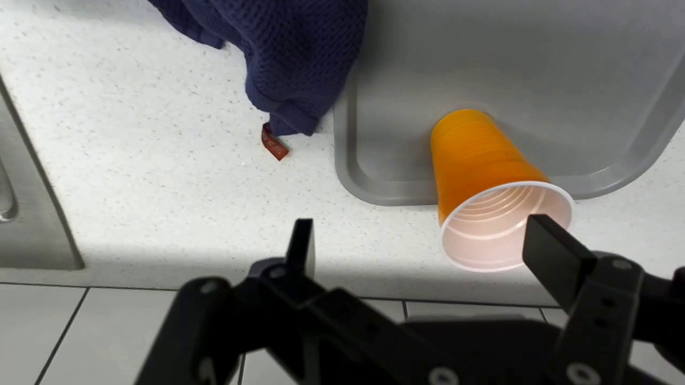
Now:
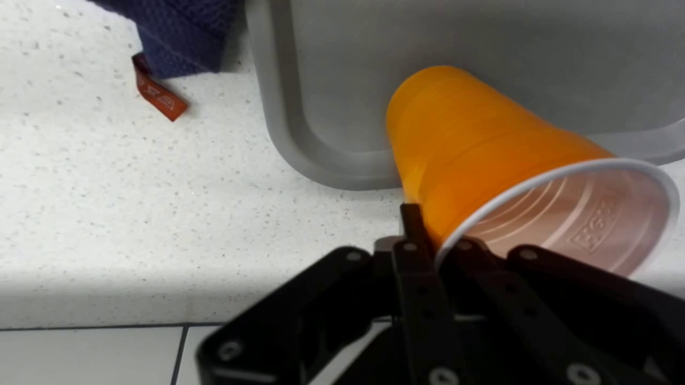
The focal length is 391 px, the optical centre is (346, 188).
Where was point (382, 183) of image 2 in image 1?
[403, 201]
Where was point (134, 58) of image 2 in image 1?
[263, 125]
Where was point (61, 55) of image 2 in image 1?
[221, 121]
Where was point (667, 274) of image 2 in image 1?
hidden
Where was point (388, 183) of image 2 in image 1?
[408, 202]
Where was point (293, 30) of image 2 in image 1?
[356, 113]
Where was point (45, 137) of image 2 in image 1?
[198, 165]
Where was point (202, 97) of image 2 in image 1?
[296, 146]
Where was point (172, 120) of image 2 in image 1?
[279, 159]
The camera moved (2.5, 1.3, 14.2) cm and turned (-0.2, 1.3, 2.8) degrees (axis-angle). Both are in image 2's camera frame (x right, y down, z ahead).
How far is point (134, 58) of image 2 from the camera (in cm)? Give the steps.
In image 1: (263, 125)
Lens distortion: small
With the camera's turn undone = (263, 125) rotated by (0.2, -1.3, -2.8) degrees = (251, 128)
Disparity in x = 251 - 134 = 117 px
Pixels from centre = 251 - 346 = -95 px
Depth = (focal length * move right - pixels from centre * move ahead) / disparity = (391 * 2.5 - (-95) * 14.2) / 117 = (977.5 - (-1349)) / 117 = 2326.5 / 117 = 19.9 cm
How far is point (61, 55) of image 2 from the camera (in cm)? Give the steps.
In image 1: (221, 121)
Lens distortion: small
With the camera's turn undone = (221, 121) rotated by (0.2, -1.3, -2.8) degrees = (208, 126)
Disparity in x = 208 - 61 = 147 px
Pixels from centre = 208 - 346 = -138 px
Depth = (focal length * move right - pixels from centre * move ahead) / disparity = (391 * 2.5 - (-138) * 14.2) / 147 = (977.5 - (-1959.6)) / 147 = 2937.1 / 147 = 20.0 cm
